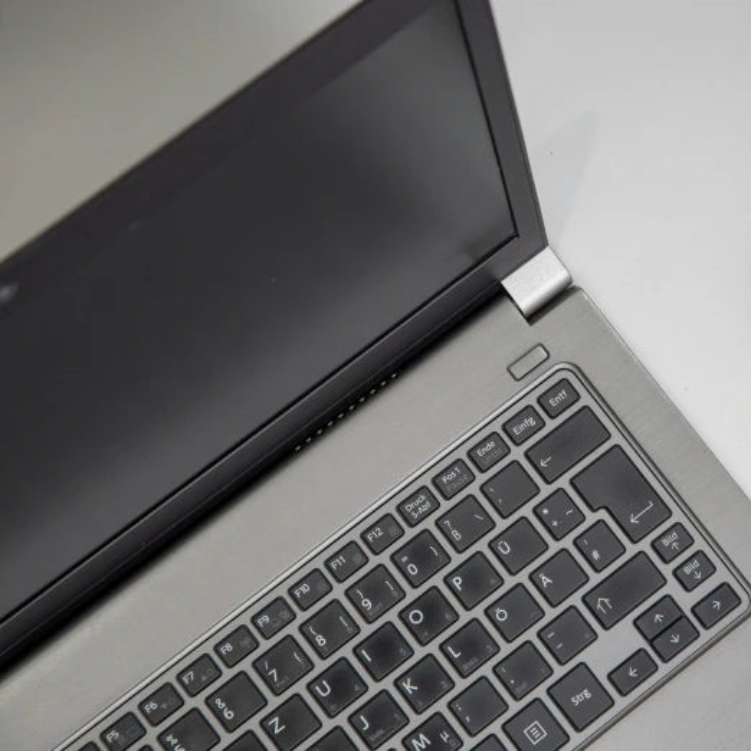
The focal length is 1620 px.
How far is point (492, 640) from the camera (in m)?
0.549
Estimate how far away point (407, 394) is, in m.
0.575
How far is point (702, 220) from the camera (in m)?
0.606
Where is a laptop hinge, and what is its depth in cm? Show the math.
Pixel: (537, 282)
Endpoints: (512, 301), (560, 261)
Apparent size = √((560 − 512)² + (301 − 261)²) = 62 px
Physical size ≈ 2.2 cm
Depth = focal length × physical size ÷ apparent size = 1620 × 2.2 ÷ 62 = 57.5 cm
